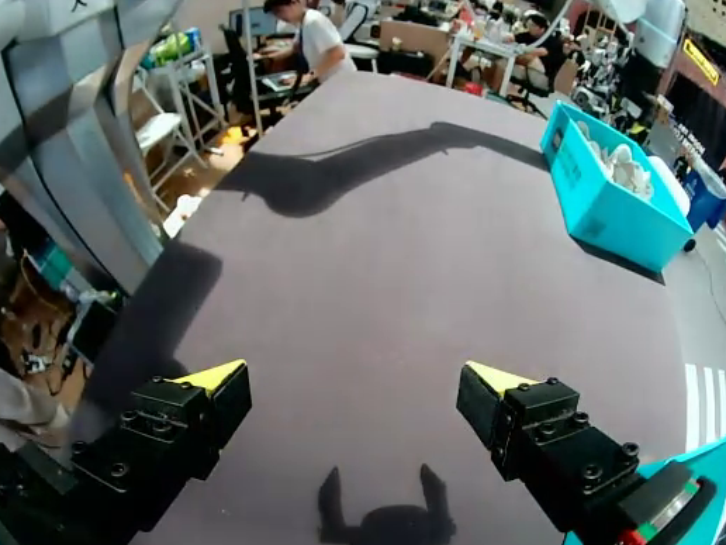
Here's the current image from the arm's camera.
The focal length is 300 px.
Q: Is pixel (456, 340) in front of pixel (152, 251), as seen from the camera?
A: yes
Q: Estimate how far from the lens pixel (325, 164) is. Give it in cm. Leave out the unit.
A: 51.4
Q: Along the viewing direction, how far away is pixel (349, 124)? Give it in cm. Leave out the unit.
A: 60.6
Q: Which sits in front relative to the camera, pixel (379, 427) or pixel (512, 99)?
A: pixel (379, 427)
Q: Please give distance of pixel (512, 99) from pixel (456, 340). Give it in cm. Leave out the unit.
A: 329.5
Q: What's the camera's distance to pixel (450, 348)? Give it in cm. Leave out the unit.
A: 33.2
